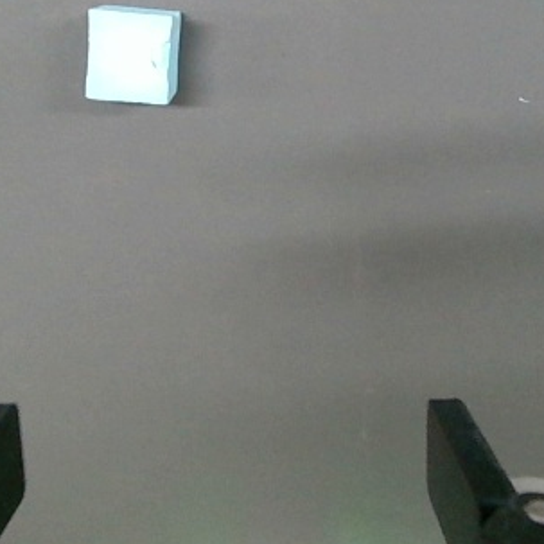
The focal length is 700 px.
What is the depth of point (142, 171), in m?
0.563
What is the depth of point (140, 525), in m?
0.648
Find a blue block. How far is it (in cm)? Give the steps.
Pixel: (131, 58)
Endpoints: (129, 101), (135, 8)
Size in pixels = sqrt((135 - 129)^2 + (101 - 8)^2) = 93 px
True size ≈ 6.4 cm
Distance = focal length * true size / size in pixels = 700 * 6.4 / 93 = 48.2 cm
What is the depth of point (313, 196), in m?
0.570
